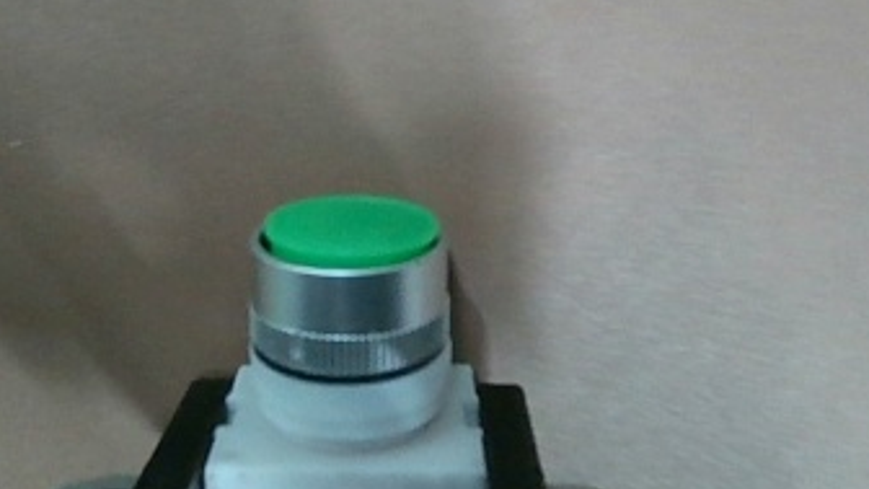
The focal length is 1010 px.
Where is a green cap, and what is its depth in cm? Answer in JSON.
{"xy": [340, 231], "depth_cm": 13.2}
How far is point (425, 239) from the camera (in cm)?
13.2
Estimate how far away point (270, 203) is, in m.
0.152
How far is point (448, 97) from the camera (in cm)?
15.0
